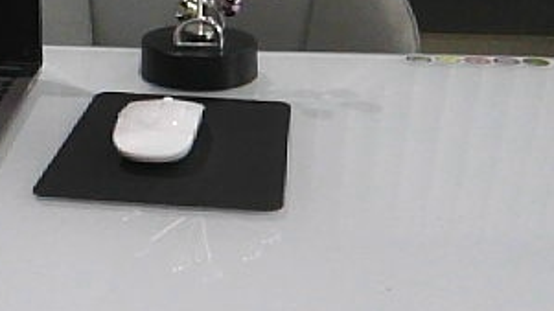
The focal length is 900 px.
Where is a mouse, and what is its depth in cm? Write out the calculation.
Pixel: (157, 127)
Edges: (114, 127), (198, 134)
Span in pixels = sqrt((198 - 114)^2 + (134 - 127)^2) = 84 px
True span: about 6.0 cm
Depth = focal length * true span / span in pixels = 900 * 6.0 / 84 = 64.3 cm
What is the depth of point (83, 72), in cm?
81.9
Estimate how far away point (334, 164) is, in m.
0.648
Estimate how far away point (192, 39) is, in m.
0.799
